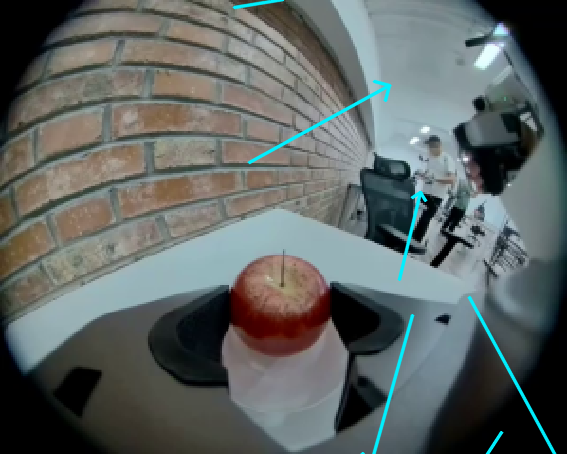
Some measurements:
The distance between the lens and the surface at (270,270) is eight centimetres.
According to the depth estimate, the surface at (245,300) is seven centimetres from the camera.
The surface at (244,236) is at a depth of twenty-six centimetres.
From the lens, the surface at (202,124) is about eighteen centimetres away.
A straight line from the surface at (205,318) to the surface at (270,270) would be five centimetres long.
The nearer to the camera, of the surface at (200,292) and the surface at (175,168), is the surface at (200,292).
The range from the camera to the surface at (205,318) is five centimetres.
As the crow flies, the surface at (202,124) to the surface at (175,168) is nine centimetres.
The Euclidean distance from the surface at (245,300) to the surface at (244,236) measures twenty centimetres.
